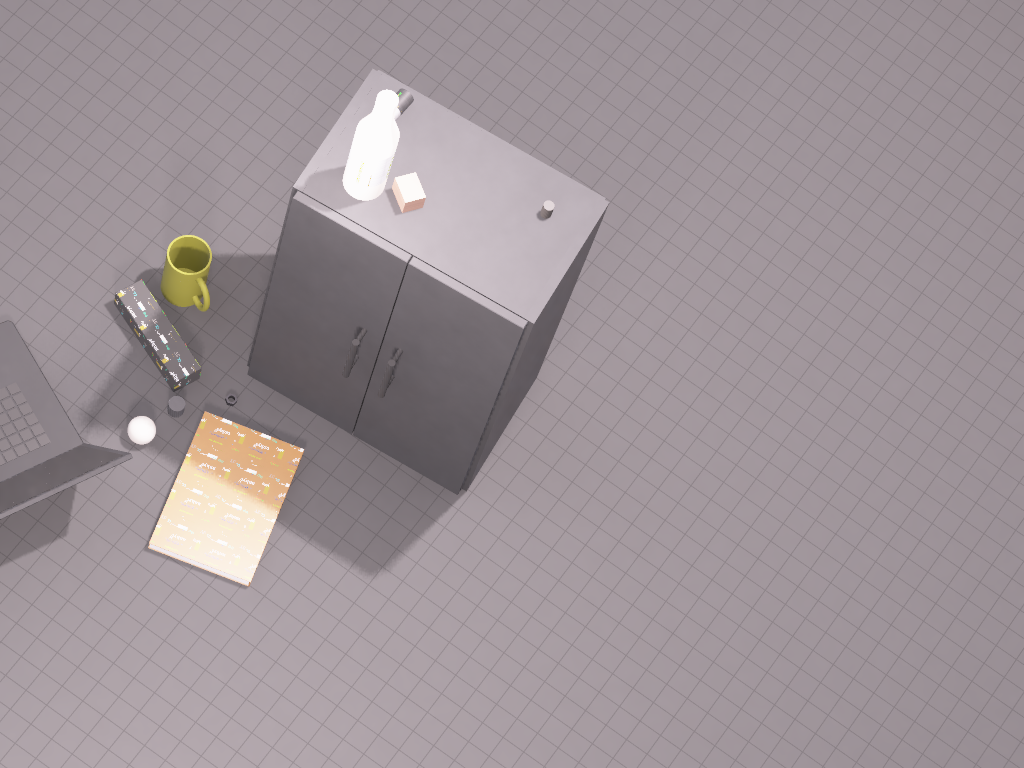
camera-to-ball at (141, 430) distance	18.5 feet
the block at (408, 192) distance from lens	17.2 feet
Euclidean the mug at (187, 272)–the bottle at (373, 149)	2.5 feet
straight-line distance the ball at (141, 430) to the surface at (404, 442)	1.3 feet
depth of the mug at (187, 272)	19.0 feet
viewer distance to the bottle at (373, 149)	16.8 feet
